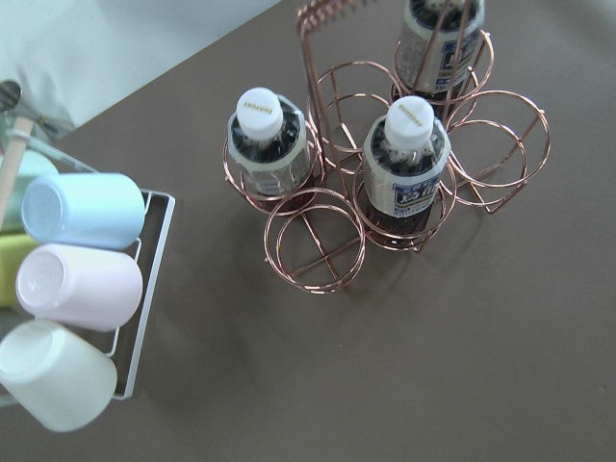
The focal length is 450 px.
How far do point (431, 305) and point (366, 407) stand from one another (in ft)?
0.409

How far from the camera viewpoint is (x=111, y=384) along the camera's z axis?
412mm

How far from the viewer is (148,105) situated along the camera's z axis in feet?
1.855

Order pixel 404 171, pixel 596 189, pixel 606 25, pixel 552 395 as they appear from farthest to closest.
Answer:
pixel 606 25 > pixel 596 189 > pixel 552 395 > pixel 404 171

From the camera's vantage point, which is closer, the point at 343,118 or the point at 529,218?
the point at 529,218

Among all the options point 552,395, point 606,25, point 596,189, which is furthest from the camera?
point 606,25

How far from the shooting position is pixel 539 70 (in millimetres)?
501

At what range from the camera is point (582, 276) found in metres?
0.453

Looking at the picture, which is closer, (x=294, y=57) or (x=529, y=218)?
(x=529, y=218)

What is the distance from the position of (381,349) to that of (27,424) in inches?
16.15

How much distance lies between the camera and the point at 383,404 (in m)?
0.457

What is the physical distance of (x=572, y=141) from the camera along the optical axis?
0.481 metres

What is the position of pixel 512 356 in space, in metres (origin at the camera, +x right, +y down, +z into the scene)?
(0.204, 0.123, 0.448)

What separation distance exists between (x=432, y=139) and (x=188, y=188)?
1.074 feet

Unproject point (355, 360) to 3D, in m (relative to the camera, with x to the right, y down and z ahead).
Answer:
(0.049, 0.133, 0.469)

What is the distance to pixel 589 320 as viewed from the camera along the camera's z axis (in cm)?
44.4

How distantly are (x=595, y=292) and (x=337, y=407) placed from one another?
285 mm

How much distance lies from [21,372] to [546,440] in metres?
0.470

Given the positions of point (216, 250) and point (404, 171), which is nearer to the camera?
point (404, 171)

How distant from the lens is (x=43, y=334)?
36.0 centimetres

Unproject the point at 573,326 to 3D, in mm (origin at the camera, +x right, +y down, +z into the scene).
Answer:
(264, 93, 445)

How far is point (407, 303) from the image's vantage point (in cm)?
47.3

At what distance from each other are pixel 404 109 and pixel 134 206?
0.283 m
